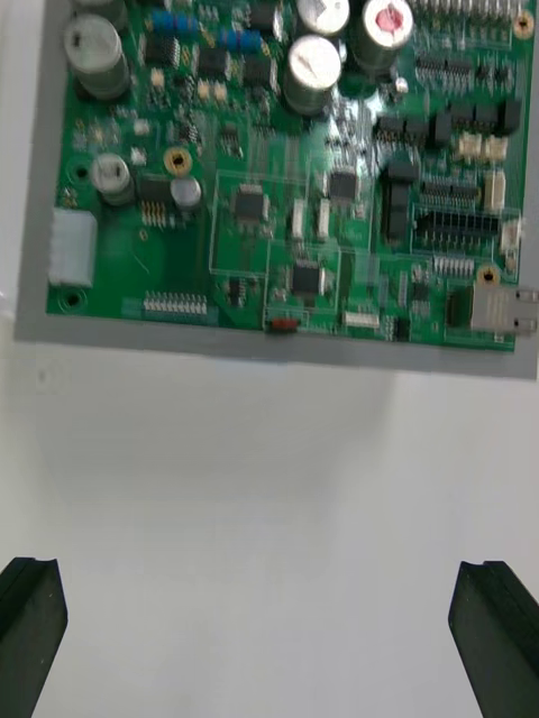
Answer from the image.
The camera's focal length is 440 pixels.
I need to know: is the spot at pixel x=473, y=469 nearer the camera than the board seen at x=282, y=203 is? No.
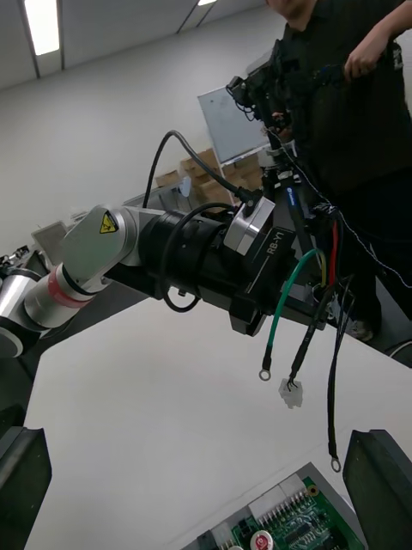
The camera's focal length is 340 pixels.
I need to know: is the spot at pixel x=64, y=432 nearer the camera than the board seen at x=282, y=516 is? No.
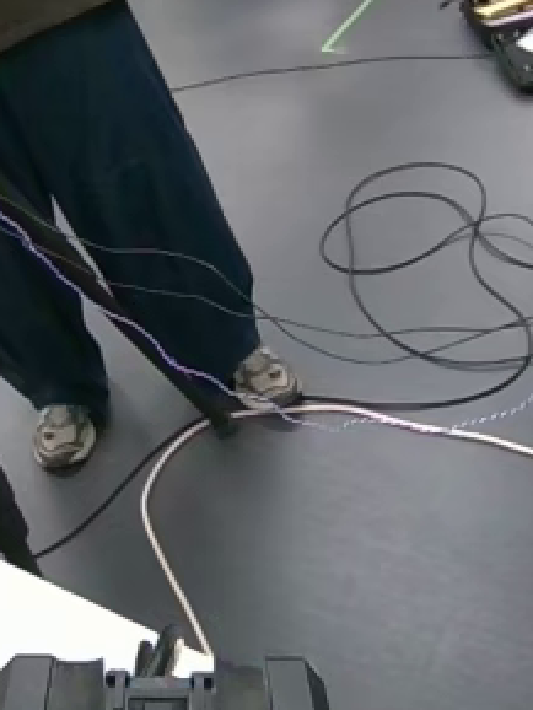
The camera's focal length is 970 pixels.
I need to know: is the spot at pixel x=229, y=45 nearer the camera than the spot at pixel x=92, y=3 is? No.
